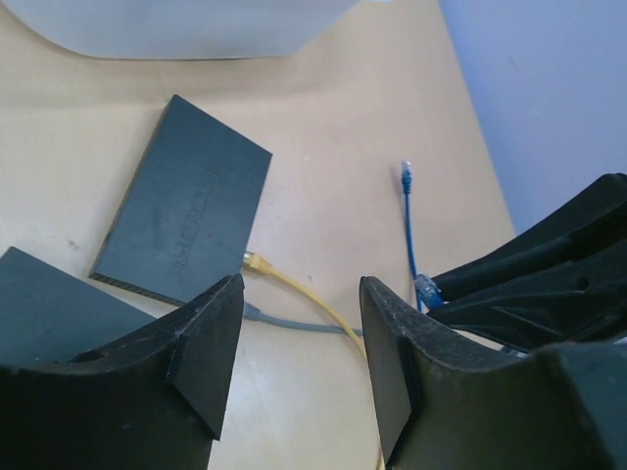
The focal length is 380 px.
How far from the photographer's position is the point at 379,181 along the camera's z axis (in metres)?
0.496

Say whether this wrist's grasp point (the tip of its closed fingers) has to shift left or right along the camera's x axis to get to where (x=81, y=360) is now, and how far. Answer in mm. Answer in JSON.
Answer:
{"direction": "left", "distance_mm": 39}

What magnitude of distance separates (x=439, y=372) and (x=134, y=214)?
260 mm

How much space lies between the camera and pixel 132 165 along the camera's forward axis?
0.301m

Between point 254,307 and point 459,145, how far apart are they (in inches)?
19.53

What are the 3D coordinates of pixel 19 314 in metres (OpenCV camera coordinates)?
(-0.169, 0.042, 0.216)

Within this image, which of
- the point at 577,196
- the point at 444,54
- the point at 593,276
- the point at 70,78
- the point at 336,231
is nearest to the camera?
the point at 593,276

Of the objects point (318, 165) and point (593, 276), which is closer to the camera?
point (593, 276)

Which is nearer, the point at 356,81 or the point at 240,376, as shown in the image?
the point at 240,376

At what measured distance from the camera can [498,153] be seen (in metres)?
0.732

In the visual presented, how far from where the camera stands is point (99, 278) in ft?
0.848

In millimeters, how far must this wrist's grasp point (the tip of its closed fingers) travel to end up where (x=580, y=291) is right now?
148

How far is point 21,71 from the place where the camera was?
265mm

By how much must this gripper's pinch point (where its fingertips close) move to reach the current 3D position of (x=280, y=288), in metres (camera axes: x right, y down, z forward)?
(-0.028, 0.029, 0.216)

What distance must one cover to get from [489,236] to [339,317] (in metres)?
0.385

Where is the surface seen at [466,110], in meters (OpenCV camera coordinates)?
(0.278, -0.241, 0.704)

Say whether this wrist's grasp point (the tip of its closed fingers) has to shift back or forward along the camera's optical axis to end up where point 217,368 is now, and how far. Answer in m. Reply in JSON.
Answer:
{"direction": "back", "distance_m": 0.032}

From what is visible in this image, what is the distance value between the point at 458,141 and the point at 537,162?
0.164 metres

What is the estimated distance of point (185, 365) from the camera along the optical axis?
0.089 meters

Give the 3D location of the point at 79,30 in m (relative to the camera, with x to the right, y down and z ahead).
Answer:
(-0.163, -0.144, 0.261)

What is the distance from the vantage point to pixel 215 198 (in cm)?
31.3

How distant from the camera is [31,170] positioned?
0.256 m

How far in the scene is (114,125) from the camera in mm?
298

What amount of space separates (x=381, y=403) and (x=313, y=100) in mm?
400

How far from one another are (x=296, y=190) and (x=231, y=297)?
277 millimetres

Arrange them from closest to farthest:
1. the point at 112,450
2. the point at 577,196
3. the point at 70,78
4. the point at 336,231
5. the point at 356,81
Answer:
the point at 112,450 → the point at 577,196 → the point at 70,78 → the point at 336,231 → the point at 356,81

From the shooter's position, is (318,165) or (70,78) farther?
(318,165)
